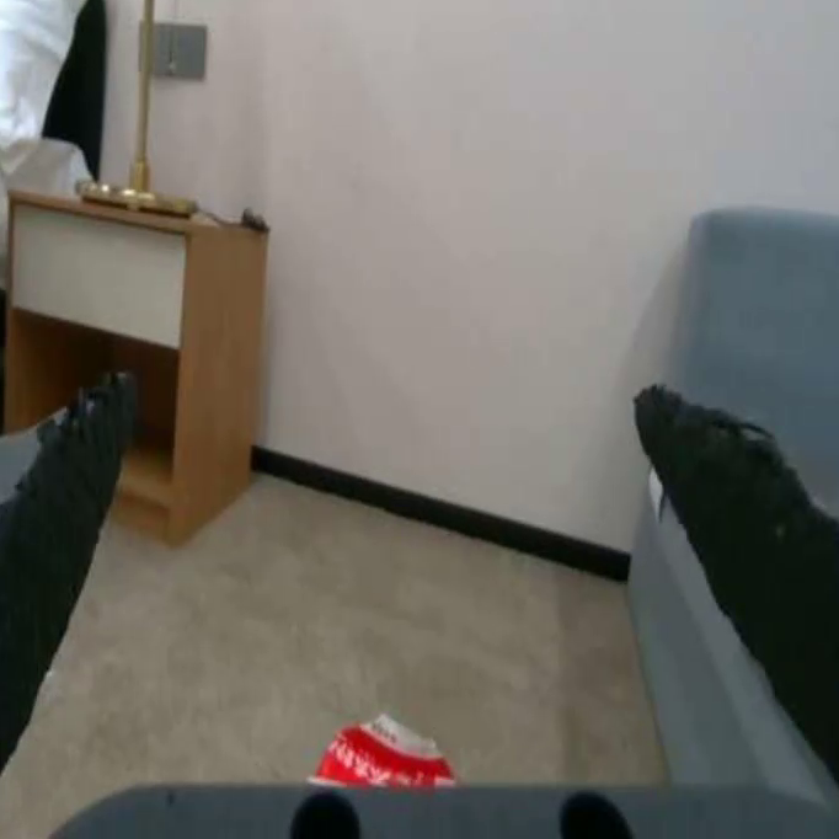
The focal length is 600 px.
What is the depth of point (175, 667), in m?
0.832
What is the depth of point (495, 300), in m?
1.260
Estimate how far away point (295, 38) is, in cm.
133.0
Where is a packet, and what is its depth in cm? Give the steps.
Pixel: (383, 752)
Endpoints: (325, 749), (440, 751)
Apparent size = √((440 − 325)² + (751 − 749)²) = 115 px
Physical size ≈ 13.9 cm
Distance from the camera = focal length × physical size ÷ apparent size = 600 × 13.9 ÷ 115 = 72.5 cm
